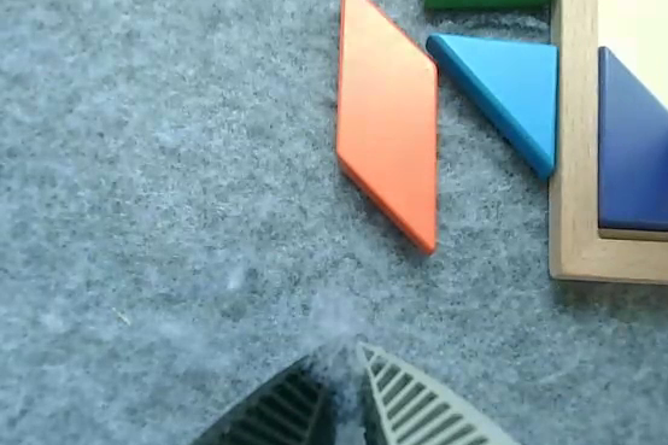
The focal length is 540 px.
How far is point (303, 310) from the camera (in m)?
0.137
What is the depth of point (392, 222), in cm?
14.1
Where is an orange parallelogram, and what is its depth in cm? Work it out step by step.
Position in the image: (386, 113)
Opposite edges: (335, 116), (436, 117)
Size in the image = sqrt((436 - 335)^2 + (117 - 116)^2) = 101 px
Actual size ≈ 2.5 cm
Distance = focal length * actual size / size in the image = 540 * 2.5 / 101 = 13.4 cm
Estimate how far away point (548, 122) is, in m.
0.138
